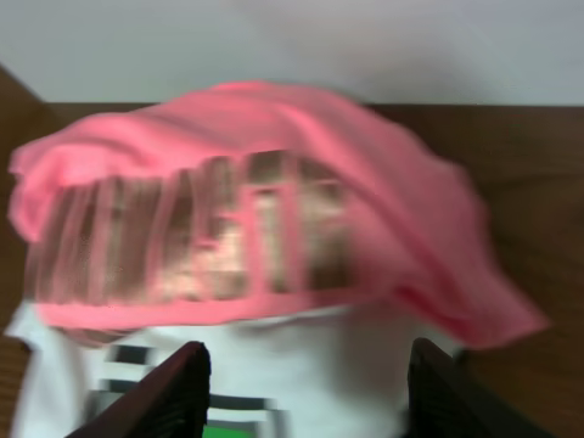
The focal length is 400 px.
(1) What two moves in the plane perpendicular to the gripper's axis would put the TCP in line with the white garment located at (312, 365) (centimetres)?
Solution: The gripper should go 0.6 centimetres to the right and 7.4 centimetres down.
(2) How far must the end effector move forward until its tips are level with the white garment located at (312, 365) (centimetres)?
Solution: Approx. 6.9 centimetres.
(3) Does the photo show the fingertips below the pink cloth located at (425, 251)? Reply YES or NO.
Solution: YES.
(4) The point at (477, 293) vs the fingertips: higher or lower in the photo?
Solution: The point at (477, 293) is higher in the photo.
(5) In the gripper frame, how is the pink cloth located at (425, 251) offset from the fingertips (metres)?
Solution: The TCP reaches the pink cloth located at (425, 251) after a tool-frame translation of 0.061 metres to the right, 0.026 metres down and 0.095 metres forward.
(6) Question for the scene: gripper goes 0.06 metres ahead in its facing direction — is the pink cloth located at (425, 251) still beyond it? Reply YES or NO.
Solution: YES
